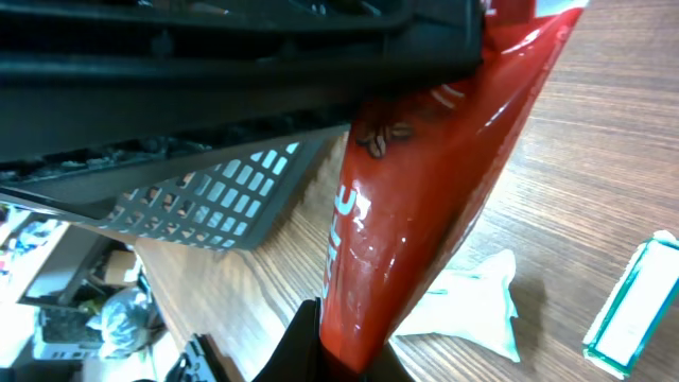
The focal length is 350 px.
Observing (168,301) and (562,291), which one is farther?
(168,301)

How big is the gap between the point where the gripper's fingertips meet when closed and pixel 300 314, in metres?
0.017

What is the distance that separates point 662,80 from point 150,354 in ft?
7.250

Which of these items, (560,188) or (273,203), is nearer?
(560,188)

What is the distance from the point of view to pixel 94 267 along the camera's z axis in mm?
2142

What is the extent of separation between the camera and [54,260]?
201.6cm

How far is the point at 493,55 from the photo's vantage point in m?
0.053

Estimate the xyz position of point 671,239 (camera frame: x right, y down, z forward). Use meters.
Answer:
(0.226, 0.033, 0.230)

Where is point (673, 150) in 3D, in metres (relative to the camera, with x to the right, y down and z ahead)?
(0.271, -0.032, 0.274)

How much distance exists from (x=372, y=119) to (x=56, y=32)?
0.143 feet

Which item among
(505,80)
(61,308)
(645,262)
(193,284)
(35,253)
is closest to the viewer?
(505,80)

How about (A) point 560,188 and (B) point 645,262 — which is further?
(A) point 560,188

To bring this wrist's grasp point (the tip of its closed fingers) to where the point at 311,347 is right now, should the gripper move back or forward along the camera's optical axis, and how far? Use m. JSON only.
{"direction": "back", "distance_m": 0.028}

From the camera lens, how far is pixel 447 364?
1.012 feet

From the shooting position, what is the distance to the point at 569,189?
1.009 ft

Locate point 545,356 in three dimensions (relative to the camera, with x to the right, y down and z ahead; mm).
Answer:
(165, 131, 269)

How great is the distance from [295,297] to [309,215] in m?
0.113

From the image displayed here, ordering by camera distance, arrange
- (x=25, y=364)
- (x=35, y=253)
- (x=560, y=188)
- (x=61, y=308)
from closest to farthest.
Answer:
(x=560, y=188), (x=35, y=253), (x=25, y=364), (x=61, y=308)

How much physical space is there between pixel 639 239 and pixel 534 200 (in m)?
0.081

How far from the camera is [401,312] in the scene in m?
0.065

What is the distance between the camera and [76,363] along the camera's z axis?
6.711 feet

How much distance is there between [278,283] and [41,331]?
223.4cm

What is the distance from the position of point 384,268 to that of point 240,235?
463mm

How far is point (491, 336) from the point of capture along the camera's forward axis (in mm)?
265

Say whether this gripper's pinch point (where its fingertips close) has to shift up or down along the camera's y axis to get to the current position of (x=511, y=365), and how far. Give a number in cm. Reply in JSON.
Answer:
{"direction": "down", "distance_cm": 10.9}

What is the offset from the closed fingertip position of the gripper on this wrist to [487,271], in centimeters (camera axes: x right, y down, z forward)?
(12.4, 3.1, 18.5)

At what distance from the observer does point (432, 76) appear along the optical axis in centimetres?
5.4
